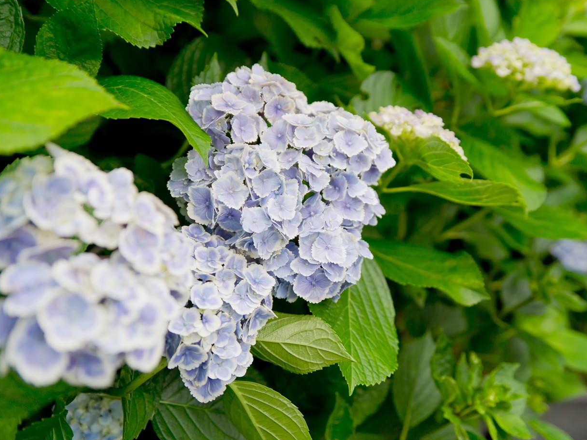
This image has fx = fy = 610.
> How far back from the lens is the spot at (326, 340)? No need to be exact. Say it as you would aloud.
forty-six centimetres
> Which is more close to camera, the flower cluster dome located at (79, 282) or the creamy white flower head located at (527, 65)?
the flower cluster dome
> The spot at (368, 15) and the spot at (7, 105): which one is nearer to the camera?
the spot at (7, 105)
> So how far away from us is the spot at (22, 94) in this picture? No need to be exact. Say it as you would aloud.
thirty-four centimetres
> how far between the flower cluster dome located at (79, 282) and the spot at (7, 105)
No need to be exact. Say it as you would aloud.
eleven centimetres
